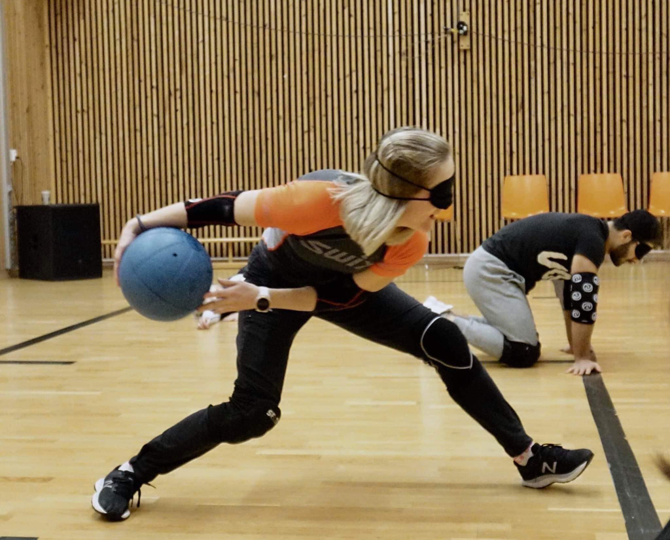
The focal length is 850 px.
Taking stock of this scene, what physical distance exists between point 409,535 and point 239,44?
10.0 meters

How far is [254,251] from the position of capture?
298cm

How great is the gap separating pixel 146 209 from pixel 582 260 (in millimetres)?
8417

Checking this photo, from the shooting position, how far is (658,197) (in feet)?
34.8

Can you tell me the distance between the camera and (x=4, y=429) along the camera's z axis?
3867 millimetres

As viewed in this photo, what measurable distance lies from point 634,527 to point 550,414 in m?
1.38

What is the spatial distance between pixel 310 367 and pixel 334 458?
1.82 meters

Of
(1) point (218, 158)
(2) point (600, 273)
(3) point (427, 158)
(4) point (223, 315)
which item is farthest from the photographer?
(1) point (218, 158)

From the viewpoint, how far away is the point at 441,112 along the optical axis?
37.8 feet

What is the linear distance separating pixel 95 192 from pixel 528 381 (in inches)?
345

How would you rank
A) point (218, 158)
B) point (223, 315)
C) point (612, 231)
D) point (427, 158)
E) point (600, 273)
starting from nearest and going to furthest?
point (427, 158), point (612, 231), point (223, 315), point (600, 273), point (218, 158)

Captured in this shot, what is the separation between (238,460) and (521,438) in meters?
1.13

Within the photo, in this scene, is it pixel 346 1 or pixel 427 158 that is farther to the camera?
pixel 346 1

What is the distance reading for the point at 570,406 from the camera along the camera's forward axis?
4.09m

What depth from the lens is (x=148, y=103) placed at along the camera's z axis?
38.9ft

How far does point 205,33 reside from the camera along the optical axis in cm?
1169

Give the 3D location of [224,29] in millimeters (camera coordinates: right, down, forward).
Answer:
(-1517, -3284, 11672)

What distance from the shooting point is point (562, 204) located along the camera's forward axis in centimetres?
1133

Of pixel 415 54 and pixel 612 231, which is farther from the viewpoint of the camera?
pixel 415 54

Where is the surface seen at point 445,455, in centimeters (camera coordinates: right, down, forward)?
(44, 73, 338)

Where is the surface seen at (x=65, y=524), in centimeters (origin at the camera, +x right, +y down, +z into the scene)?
(-86, 81, 272)

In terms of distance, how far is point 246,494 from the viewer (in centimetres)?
299

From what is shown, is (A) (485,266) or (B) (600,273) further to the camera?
(B) (600,273)
